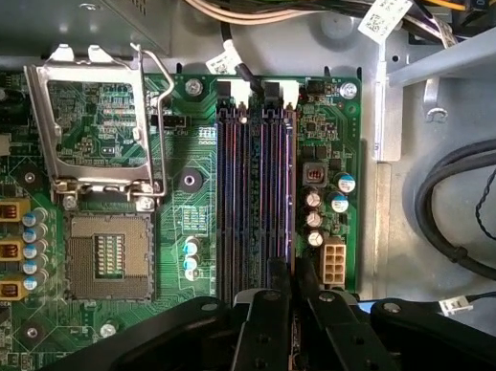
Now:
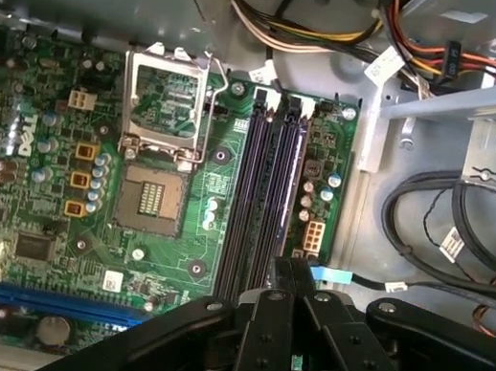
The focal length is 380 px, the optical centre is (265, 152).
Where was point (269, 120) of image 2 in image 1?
[243, 120]
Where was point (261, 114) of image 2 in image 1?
[230, 114]
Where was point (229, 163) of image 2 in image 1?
[202, 187]
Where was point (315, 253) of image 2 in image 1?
[340, 285]
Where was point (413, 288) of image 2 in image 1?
[478, 302]
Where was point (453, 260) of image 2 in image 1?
out of view
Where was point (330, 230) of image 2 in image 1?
[354, 249]
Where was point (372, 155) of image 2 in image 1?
[389, 139]
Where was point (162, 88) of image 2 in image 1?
[94, 107]
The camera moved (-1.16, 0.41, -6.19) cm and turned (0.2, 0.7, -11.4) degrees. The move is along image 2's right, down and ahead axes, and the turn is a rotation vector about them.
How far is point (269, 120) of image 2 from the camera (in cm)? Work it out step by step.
Same point in image 1: (243, 120)
Lens distortion: small
With the camera's turn undone = (243, 120) rotated by (-0.2, -0.7, 11.4) degrees = (245, 117)
Disparity in x = 245 − 269 = -24 px
Pixels from centre = 245 − 265 = -20 px
Depth = (focal length × move right − pixels from centre × move ahead) / disparity = (380 × (-1.16) − (-20) × (-6.19)) / (-24) = (-440.8 − 123.8) / (-24) = -564.6 / (-24) = 23.5 cm
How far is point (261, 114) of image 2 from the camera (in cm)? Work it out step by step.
Same point in image 1: (230, 114)
Lens distortion: small
With the camera's turn undone = (230, 114) rotated by (-0.2, -0.7, 11.4) degrees = (233, 109)
Disparity in x = 233 − 261 = -28 px
Pixels from centre = 233 − 265 = -32 px
Depth = (focal length × move right − pixels from centre × move ahead) / disparity = (380 × (-1.16) − (-32) × (-6.19)) / (-28) = (-440.8 − 198.08) / (-28) = -638.88 / (-28) = 22.8 cm
